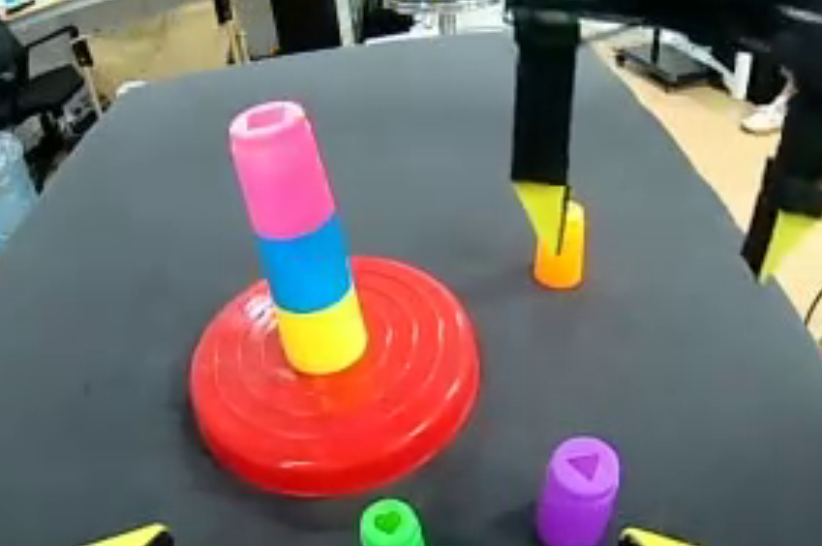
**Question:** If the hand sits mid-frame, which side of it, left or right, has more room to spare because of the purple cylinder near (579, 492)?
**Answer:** left

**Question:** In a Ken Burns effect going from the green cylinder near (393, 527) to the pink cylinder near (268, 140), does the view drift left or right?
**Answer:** left

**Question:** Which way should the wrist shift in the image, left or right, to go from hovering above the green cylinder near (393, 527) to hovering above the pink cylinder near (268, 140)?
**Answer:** left

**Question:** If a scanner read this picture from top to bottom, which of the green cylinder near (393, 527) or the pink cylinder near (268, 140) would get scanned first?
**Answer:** the pink cylinder

